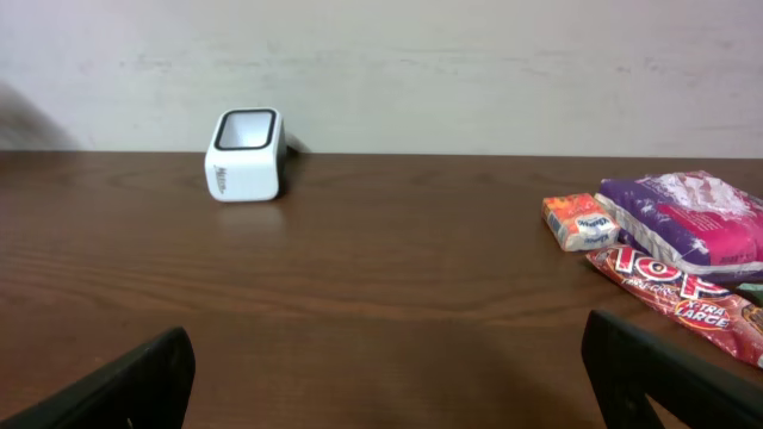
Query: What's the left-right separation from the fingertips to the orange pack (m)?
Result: Right by 0.202 m
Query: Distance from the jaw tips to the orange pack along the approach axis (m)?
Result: About 0.269 m
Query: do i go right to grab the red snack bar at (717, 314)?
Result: Yes
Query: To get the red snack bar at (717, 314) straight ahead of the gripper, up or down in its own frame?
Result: Down
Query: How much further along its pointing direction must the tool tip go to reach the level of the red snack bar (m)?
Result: About 0.166 m
